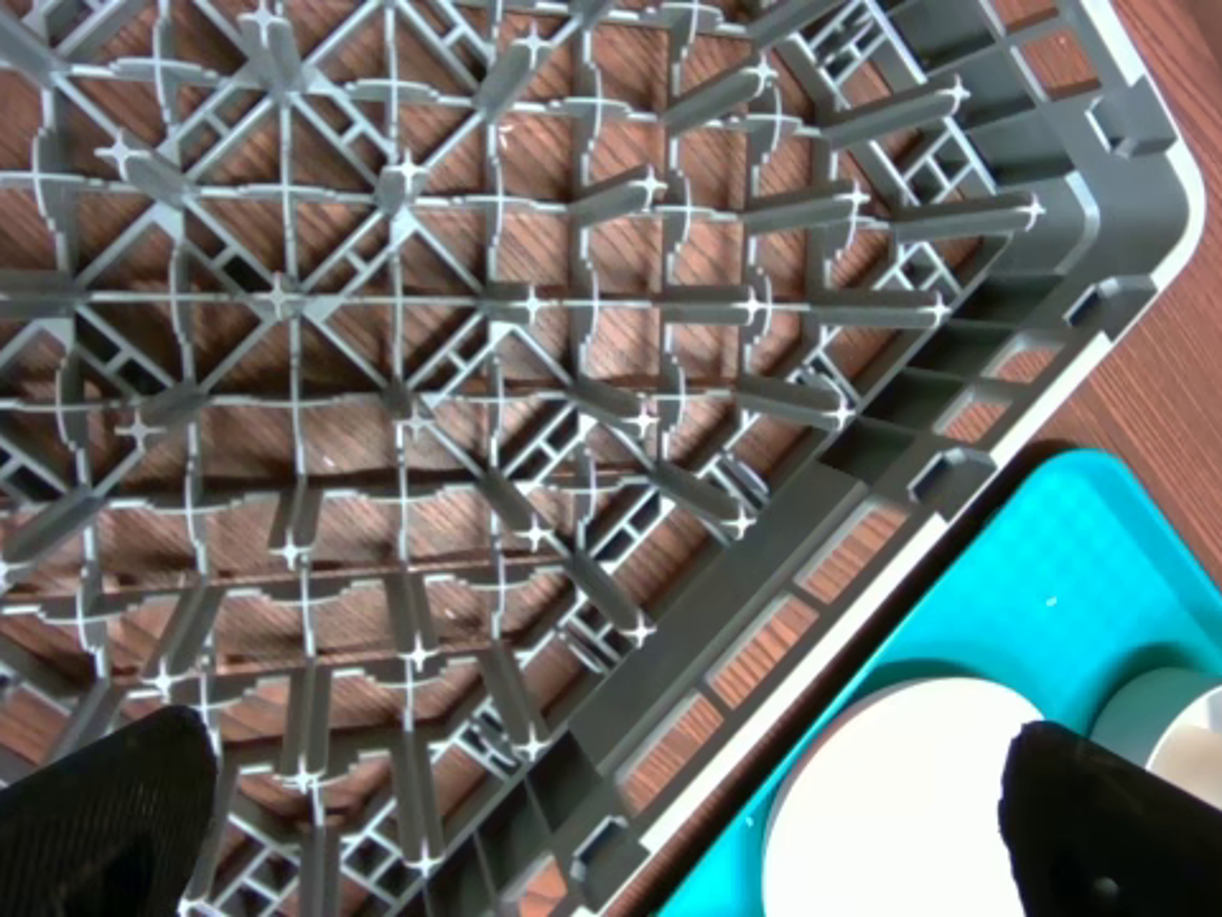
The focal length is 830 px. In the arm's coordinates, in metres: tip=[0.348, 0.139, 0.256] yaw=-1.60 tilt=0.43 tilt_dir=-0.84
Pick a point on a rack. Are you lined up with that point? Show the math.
Rack: at (431, 383)
Spot straight below the gripper: (410, 441)
Offset right in the image ≈ 0.008 m
Offset up in the image ≈ 0.023 m
Image right, in the arm's axes = (cos(yaw), sin(yaw)) = (cos(-1.60), sin(-1.60)) = (-0.029, -1.000)
Image up, in the arm's axes = (-sin(yaw), cos(yaw)) = (1.000, -0.029)
Move = offset right · image right + offset up · image up = 0.008 · (-0.029, -1.000) + 0.023 · (1.000, -0.029) = (0.023, -0.009) m
Goal = tip + move = (0.348, 0.139) + (0.023, -0.009) = (0.371, 0.130) m
Distance to move = √(0.023² + (-0.009)²) = 0.025 m
Lined up (within 0.02 m)? 0.025 ≥ 0.02, so no
